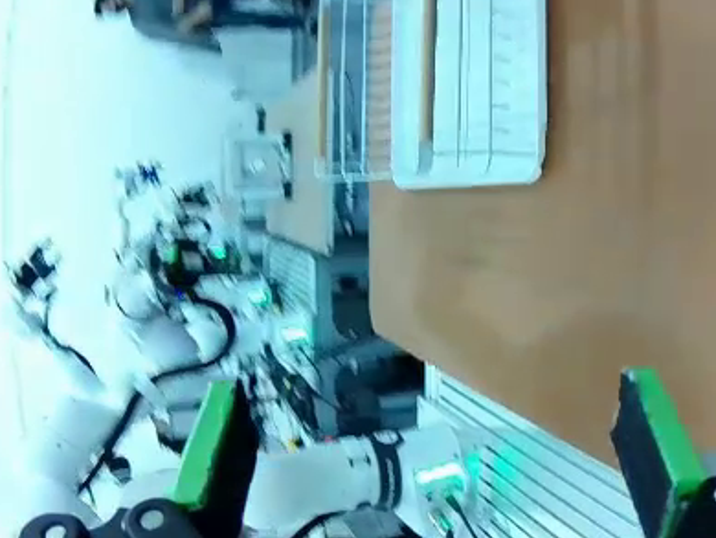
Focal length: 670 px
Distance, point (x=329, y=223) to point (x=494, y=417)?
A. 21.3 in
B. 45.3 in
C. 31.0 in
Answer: B
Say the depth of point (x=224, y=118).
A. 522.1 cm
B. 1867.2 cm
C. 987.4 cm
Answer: A
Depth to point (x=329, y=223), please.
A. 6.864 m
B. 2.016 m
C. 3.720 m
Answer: B
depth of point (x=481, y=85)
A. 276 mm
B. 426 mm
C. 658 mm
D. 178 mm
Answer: C
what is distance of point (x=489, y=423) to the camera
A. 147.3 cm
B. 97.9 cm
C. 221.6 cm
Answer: B
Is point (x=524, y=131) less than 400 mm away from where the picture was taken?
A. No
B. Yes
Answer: A
